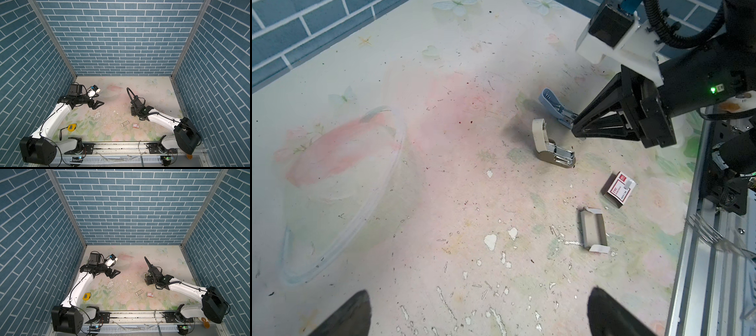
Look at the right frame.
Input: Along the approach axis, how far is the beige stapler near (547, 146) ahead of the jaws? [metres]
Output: 0.275
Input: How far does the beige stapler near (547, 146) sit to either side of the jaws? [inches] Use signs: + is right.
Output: 4.7
